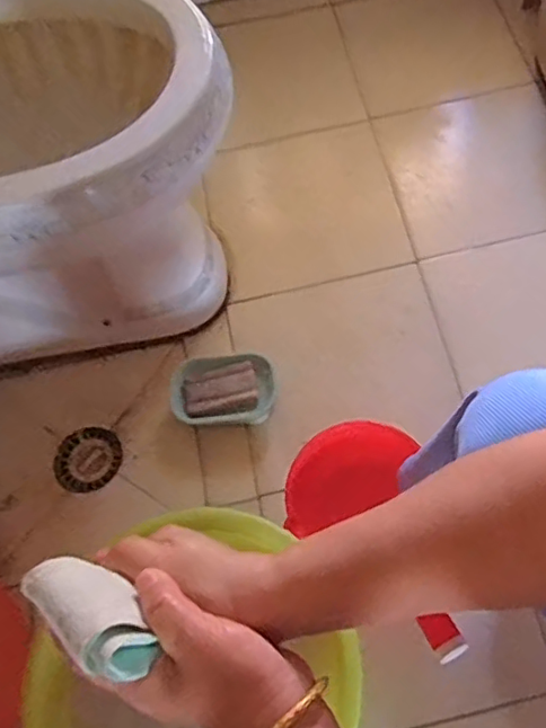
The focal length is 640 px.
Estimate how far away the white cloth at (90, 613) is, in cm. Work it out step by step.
Opposite edges: (51, 558), (141, 679)
Physical size ≈ 7.5 cm
Apparent size = √((141 - 51)² + (679 - 558)²) = 151 px
Depth = focal length × physical size / apparent size = 640 × 7.5 / 151 = 31.8 cm
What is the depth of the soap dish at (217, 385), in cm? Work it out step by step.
Opposite edges: (170, 389), (276, 389)
Physical size ≈ 14.4 cm
Apparent size = 276 - 170 = 106 px
Depth = focal length × physical size / apparent size = 640 × 14.4 / 106 = 86.9 cm
